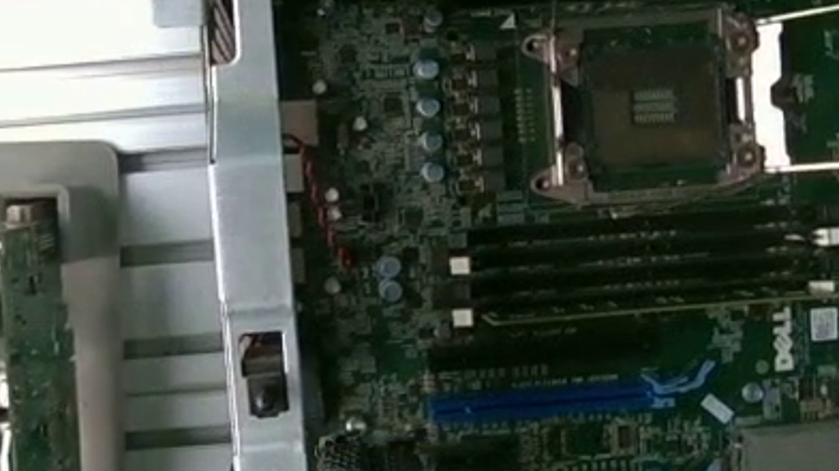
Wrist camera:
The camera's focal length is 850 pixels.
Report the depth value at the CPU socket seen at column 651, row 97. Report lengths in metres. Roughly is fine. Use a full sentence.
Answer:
The distance from the camera to the CPU socket seen at column 651, row 97 is 0.34 m.
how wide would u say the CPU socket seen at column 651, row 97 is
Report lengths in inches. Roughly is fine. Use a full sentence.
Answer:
The true width of the CPU socket seen at column 651, row 97 is 3 in.
